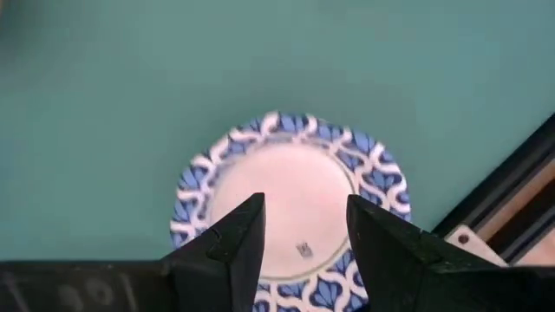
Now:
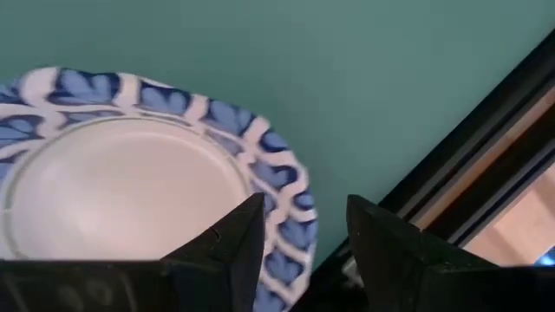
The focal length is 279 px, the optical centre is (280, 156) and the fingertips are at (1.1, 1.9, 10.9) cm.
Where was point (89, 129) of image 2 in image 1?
[264, 149]
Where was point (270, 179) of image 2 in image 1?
[381, 183]
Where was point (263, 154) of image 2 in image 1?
[379, 165]
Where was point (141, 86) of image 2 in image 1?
[318, 122]
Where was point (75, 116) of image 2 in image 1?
[269, 141]
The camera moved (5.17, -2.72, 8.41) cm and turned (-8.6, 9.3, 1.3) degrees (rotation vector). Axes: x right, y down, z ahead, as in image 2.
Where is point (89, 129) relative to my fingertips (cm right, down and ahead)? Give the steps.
In image 1: (264, 149)
Lens distortion: small
Corrected for the turn = (264, 149) rotated by (8.6, -9.3, -1.3) degrees = (216, 107)
Shift in x = 216 - 89 = 127 px
Pixels from centre = 216 - 280 = -64 px
Depth = (focal length * move right - pixels from centre * move ahead) / shift = (279 * 5.17 - (-64) * 8.41) / 127 = (1442.43 - (-538.24)) / 127 = 1980.67 / 127 = 15.6 cm
Right of the camera = (x - centre x) * depth / focal length = (89 - 280) * 15.6 / 279 = -10.7 cm
Down from the camera = (y - centre y) * depth / focal length = (129 - 156) * 15.6 / 279 = -1.5 cm
From the fingertips = (right, down, depth) - fingertips = (-10.7, -1.5, 15.6) - (1.1, 1.9, 10.9) = (-11.8, -3.4, 4.7) cm
Between the fingers? no
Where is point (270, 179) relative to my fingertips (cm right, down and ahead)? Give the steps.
In image 1: (381, 183)
Lens distortion: small
Corrected for the turn = (381, 183) rotated by (8.6, -9.3, -1.3) degrees = (332, 139)
Shift in x = 332 - 270 = 62 px
Pixels from centre = 332 - 280 = 52 px
Depth = (focal length * move right - pixels from centre * move ahead) / shift = (279 * 5.17 - 52 * 8.41) / 62 = (1442.43 - 437.32) / 62 = 1005.11 / 62 = 16.2 cm
Right of the camera = (x - centre x) * depth / focal length = (270 - 280) * 16.2 / 279 = -0.6 cm
Down from the camera = (y - centre y) * depth / focal length = (179 - 156) * 16.2 / 279 = 1.3 cm
From the fingertips = (right, down, depth) - fingertips = (-0.6, 1.3, 16.2) - (1.1, 1.9, 10.9) = (-1.7, -0.6, 5.3) cm
Between the fingers? no
